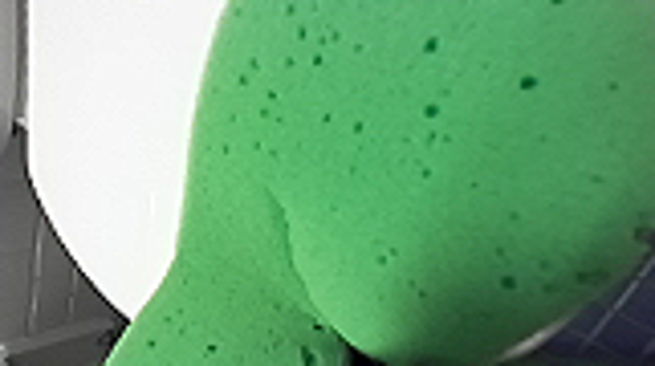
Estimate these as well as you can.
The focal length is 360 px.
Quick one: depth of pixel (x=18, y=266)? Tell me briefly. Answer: Approximately 69.3cm.
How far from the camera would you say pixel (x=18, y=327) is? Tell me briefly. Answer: That's 74.6cm.
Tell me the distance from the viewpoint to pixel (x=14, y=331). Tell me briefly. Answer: Looks like 74.1cm.
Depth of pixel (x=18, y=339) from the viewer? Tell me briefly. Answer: Depth: 75.7cm.
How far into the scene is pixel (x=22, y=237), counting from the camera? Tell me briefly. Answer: 67.7cm.
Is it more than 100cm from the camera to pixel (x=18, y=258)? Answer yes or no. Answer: no
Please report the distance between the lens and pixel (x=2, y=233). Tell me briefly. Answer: 64.4cm from the camera.
